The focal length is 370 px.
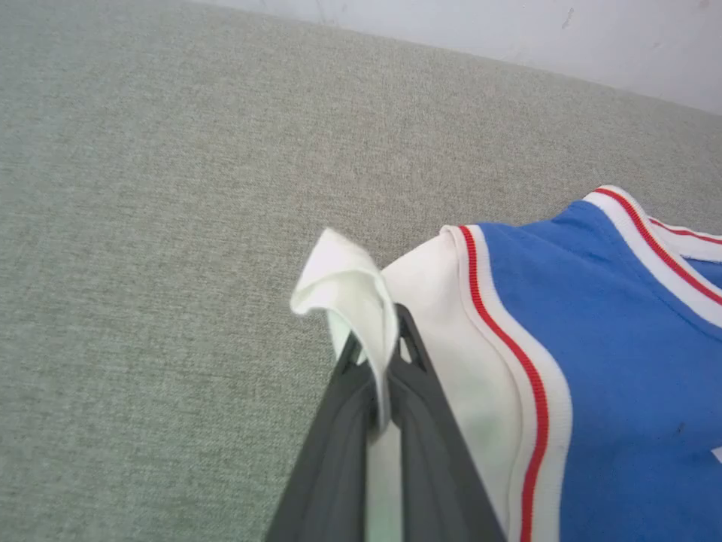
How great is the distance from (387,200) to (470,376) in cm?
9.2

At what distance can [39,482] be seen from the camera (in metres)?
0.120

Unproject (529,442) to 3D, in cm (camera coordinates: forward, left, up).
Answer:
(11.8, -5.5, -5.6)

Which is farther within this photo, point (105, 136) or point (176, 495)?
point (105, 136)

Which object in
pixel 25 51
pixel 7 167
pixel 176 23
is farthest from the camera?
pixel 176 23

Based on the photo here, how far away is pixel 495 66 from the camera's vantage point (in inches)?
10.78

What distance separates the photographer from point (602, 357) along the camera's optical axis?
13.5cm

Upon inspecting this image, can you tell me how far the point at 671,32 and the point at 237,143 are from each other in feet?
1.499

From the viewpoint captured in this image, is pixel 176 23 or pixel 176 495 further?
pixel 176 23

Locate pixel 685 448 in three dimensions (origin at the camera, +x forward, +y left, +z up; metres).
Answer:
(0.123, -0.117, -0.065)

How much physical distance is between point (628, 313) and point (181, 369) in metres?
0.176

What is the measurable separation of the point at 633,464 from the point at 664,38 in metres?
0.454

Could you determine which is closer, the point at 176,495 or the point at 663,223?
the point at 176,495

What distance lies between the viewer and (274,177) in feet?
0.601

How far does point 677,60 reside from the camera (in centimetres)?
36.9

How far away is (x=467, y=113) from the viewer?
0.746ft

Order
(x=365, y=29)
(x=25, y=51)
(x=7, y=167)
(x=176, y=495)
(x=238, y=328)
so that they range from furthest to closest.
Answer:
(x=365, y=29)
(x=25, y=51)
(x=7, y=167)
(x=238, y=328)
(x=176, y=495)

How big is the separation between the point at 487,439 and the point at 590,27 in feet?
1.450

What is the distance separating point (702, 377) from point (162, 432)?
0.659ft

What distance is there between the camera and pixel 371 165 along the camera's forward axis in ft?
0.631

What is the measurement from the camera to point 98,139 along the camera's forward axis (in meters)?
0.189

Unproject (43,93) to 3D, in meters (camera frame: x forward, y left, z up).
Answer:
(0.207, 0.170, 0.095)

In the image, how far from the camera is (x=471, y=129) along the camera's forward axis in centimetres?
21.8
